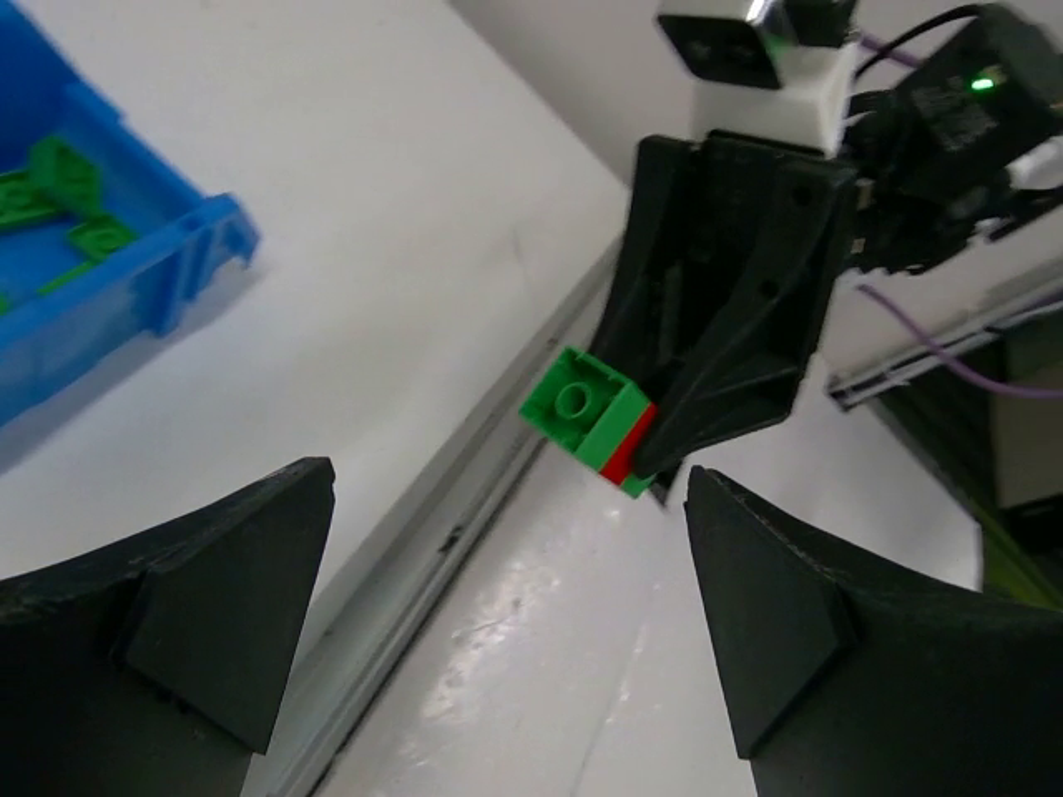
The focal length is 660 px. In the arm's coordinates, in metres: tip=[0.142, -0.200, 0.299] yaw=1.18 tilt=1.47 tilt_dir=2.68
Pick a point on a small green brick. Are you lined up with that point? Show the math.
Small green brick: pixel (585, 405)
Where the gripper would land, going straight down: (239, 669)
Gap right in the image ≈ 0.049 m
Gap up in the image ≈ 0.054 m
Image right, in the arm's axes = (cos(yaw), sin(yaw)) = (cos(1.18), sin(1.18)) = (0.381, 0.925)
Image up, in the arm's axes = (-sin(yaw), cos(yaw)) = (-0.925, 0.381)
Move = gap right × image right + gap up × image up = 0.049 × (0.381, 0.925) + 0.054 × (-0.925, 0.381) = (-0.031, 0.066) m
New position = tip + move = (0.142, -0.200) + (-0.031, 0.066) = (0.111, -0.134) m
Distance to move = √((-0.031)² + 0.066²) = 0.073 m
Lined up (within 0.02 m)? 0.073 ≥ 0.02, so no
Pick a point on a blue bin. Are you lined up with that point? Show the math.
Blue bin: pixel (60, 331)
Where the gripper would land, going straight down: (239, 669)
Gap right in the image ≈ -0.128 m
Gap up in the image ≈ 0.126 m
Image right, in the arm's axes = (cos(yaw), sin(yaw)) = (cos(1.18), sin(1.18)) = (0.381, 0.925)
Image up, in the arm's axes = (-sin(yaw), cos(yaw)) = (-0.925, 0.381)
Move = gap right × image right + gap up × image up = -0.128 × (0.381, 0.925) + 0.126 × (-0.925, 0.381) = (-0.165, -0.070) m
New position = tip + move = (0.142, -0.200) + (-0.165, -0.070) = (-0.023, -0.270) m
Distance to move = √((-0.165)² + (-0.070)²) = 0.179 m
Lined up (within 0.02 m)? 0.179 ≥ 0.02, so no
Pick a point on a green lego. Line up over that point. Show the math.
Green lego: pixel (63, 175)
Where the gripper would land, going straight down: (239, 669)
Gap right in the image ≈ -0.171 m
Gap up in the image ≈ 0.260 m
Image right, in the arm's axes = (cos(yaw), sin(yaw)) = (cos(1.18), sin(1.18)) = (0.381, 0.925)
Image up, in the arm's axes = (-sin(yaw), cos(yaw)) = (-0.925, 0.381)
Move = gap right × image right + gap up × image up = -0.171 × (0.381, 0.925) + 0.260 × (-0.925, 0.381) = (-0.306, -0.059) m
New position = tip + move = (0.142, -0.200) + (-0.306, -0.059) = (-0.164, -0.259) m
Distance to move = √((-0.306)² + (-0.059)²) = 0.312 m
Lined up to begin with (within 0.02 m)? 0.312 ≥ 0.02, so no
